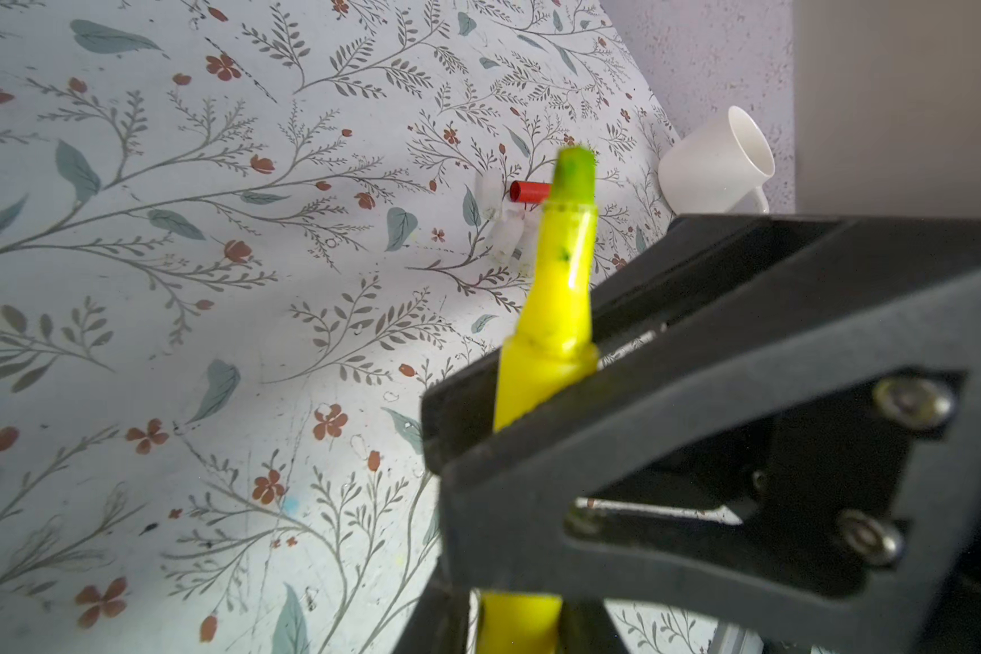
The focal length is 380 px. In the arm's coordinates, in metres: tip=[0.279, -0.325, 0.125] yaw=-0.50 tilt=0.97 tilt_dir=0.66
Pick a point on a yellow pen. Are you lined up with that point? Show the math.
Yellow pen: at (507, 637)
Going straight down, the gripper lands at: (384, 532)
Offset right in the picture ≈ -0.015 m, ignoring height (the point only appears right of the landing spot because of the viewpoint)
Offset up in the picture ≈ -0.008 m
Picture right, in the arm's axes = (cos(yaw), sin(yaw)) = (cos(-0.50), sin(-0.50)) = (0.878, -0.479)
Picture up, in the arm's axes = (-sin(yaw), cos(yaw)) = (0.479, 0.878)
Move = offset right × picture right + offset up × picture up = -0.015 × (0.878, -0.479) + (-0.008) × (0.479, 0.878) = (-0.017, 0.000) m
Goal = tip + move = (0.279, -0.325) + (-0.017, 0.000) = (0.262, -0.325) m
Length of the move = √((-0.017)² + 0.000²) = 0.017 m
Lined up (within 0.02 m)? 0.017 < 0.02, so yes
